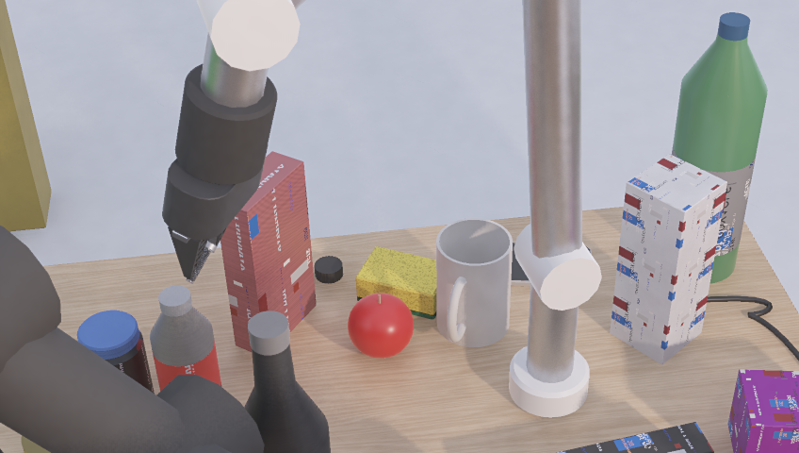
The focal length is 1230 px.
From the viewpoint of this photo, the bottle located at (724, 126) is 4.1 feet away.
From the lens, point (20, 41) is about 10.2 feet away.
Along the camera's viewing axis, the cap located at (328, 269) is 4.6 feet out.
The box located at (666, 257) appears at a camera distance of 4.0 feet.
In this image, the depth of point (315, 303) is roughly 4.5 feet.
The straight-line distance between point (591, 81) and the cap located at (328, 269) is 5.4 feet.
